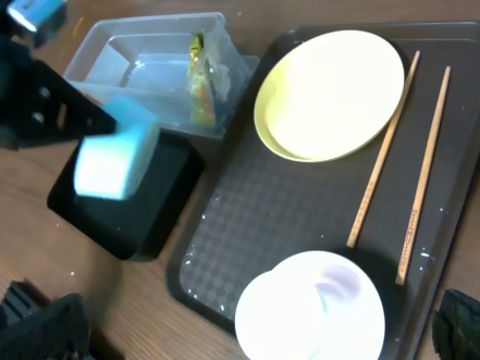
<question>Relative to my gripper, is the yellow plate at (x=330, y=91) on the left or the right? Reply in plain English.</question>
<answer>That's right.</answer>
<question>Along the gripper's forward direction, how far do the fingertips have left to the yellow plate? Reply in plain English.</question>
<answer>The yellow plate: 14.9 inches.</answer>
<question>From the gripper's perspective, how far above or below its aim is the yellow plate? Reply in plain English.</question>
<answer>It's 0.2 inches up.</answer>
